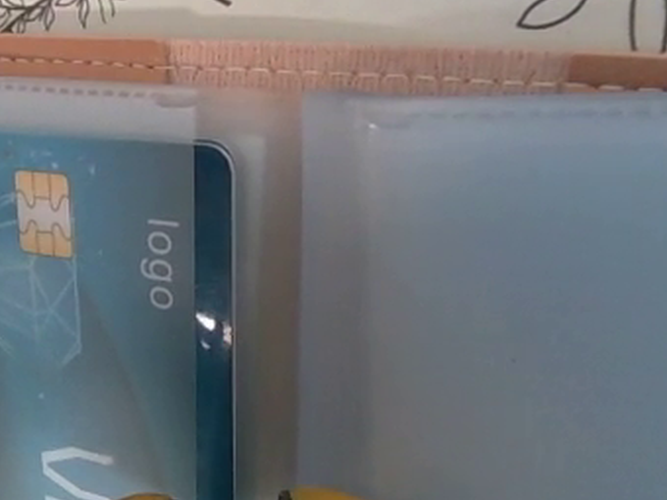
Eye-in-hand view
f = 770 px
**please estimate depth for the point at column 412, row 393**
82 mm.

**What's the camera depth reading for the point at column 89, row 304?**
97 mm.

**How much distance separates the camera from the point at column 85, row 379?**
100 mm.

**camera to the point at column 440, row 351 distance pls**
79 mm.

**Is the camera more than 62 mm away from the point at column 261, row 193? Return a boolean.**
True

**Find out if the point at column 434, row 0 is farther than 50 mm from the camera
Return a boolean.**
True

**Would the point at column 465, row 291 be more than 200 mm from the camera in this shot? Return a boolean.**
False

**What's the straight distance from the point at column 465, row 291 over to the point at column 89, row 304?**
48 mm.

